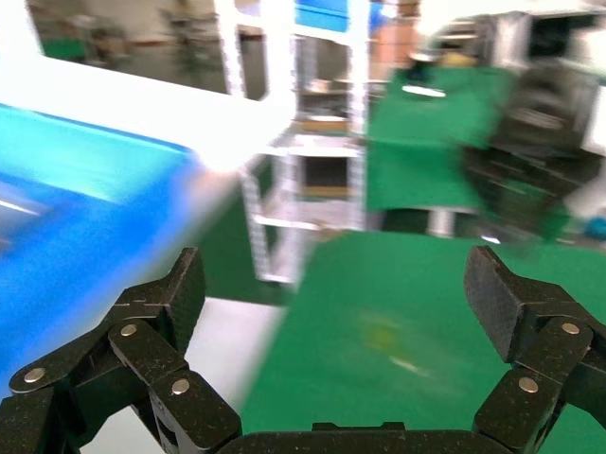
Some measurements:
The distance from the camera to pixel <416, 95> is 176 cm.
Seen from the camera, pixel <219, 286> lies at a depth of 200 cm.
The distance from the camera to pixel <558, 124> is 32 cm.
